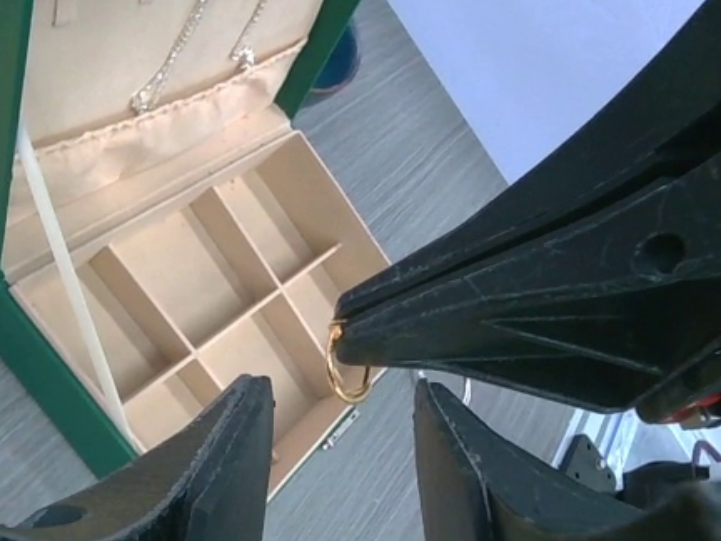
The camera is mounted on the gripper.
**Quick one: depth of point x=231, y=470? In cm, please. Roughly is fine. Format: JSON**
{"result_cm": 9}

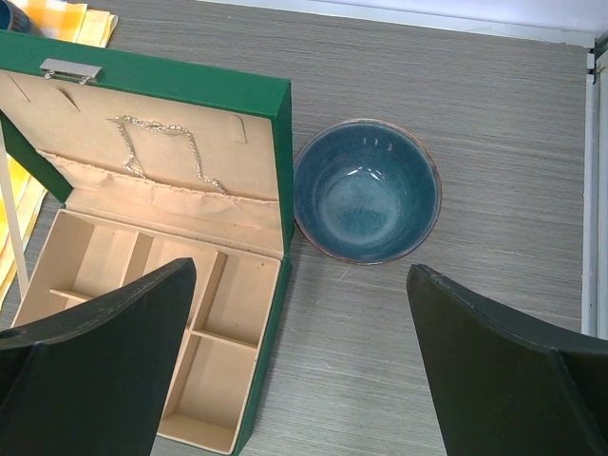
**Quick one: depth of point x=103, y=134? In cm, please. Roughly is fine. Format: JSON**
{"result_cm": 27}

